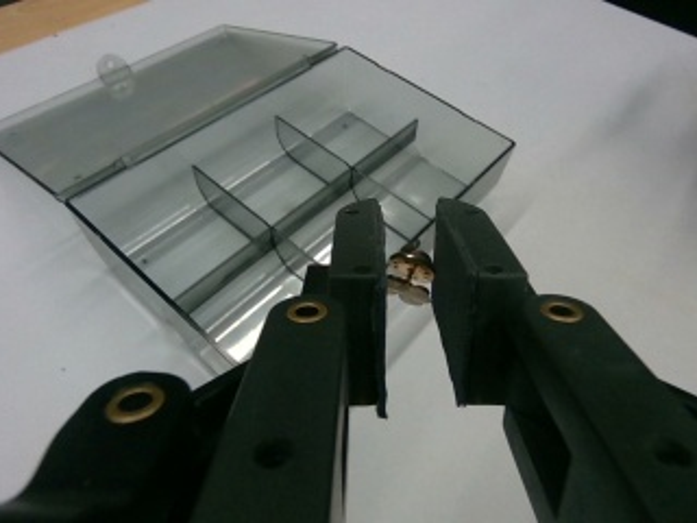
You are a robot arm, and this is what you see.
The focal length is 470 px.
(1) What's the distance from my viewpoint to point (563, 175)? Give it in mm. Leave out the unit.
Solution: 302
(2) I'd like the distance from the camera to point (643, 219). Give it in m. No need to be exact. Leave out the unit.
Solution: 0.28
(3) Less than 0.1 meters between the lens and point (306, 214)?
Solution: No.
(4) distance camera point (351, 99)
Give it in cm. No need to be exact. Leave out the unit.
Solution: 31
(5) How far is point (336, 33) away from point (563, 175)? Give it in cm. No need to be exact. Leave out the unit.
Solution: 21
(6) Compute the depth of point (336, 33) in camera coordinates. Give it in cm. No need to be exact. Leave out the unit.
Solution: 39
